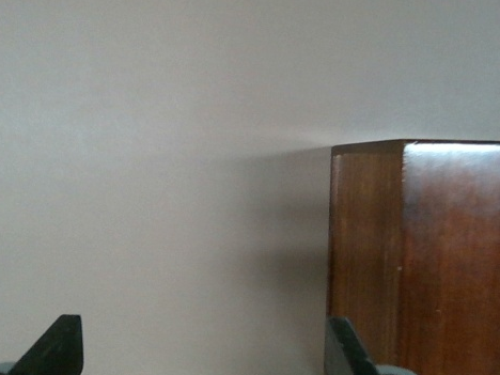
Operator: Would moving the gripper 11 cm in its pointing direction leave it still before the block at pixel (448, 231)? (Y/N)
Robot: Y
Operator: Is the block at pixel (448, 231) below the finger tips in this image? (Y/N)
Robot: N.
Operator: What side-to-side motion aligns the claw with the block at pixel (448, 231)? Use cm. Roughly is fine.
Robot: 20 cm right, roughly.
